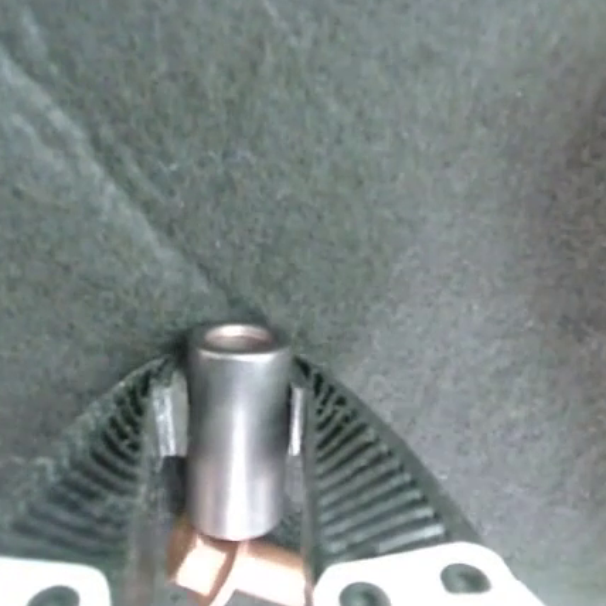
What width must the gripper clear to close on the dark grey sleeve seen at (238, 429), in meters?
0.020 m.
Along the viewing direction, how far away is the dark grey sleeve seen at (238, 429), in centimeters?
11.9 cm.
